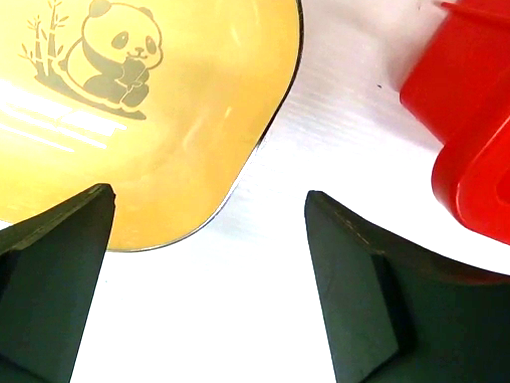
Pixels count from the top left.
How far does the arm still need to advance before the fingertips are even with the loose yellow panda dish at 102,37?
2.2 inches
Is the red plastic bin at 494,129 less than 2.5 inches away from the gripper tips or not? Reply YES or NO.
NO
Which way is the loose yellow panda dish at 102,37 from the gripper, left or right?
Left
